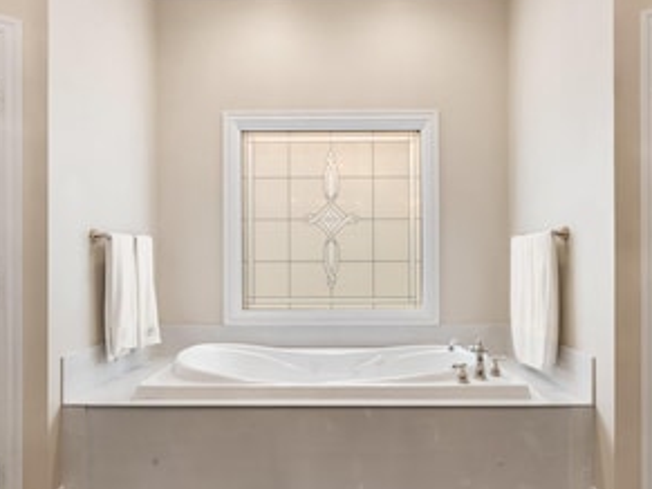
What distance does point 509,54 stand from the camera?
138 inches

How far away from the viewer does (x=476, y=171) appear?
3574 mm

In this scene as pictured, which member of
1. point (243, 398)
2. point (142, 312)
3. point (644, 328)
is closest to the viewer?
point (644, 328)

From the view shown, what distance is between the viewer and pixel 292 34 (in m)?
3.59

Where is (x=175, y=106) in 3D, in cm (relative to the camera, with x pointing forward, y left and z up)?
(364, 89, 82)

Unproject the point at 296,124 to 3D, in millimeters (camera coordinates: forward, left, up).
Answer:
(3623, 169, 717)

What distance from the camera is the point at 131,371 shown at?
10.1 ft

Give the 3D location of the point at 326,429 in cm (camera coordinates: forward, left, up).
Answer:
(243, 0, -75)

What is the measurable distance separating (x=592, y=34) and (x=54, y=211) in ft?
7.38

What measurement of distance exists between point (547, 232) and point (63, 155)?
213cm

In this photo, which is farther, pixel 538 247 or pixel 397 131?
pixel 397 131

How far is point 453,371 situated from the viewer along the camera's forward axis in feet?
8.94

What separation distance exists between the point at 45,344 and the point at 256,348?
132 cm

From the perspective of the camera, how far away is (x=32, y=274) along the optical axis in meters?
2.30

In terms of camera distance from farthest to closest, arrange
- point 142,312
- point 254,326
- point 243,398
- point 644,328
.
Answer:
point 254,326, point 142,312, point 243,398, point 644,328

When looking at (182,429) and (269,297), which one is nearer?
(182,429)

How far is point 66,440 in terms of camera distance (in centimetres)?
245

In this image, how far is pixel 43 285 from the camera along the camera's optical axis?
233cm

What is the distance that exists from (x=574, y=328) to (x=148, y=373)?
6.79 ft

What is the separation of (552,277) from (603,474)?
840 millimetres

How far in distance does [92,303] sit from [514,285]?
208 cm

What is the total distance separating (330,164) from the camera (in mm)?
3688

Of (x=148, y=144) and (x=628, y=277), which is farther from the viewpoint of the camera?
(x=148, y=144)
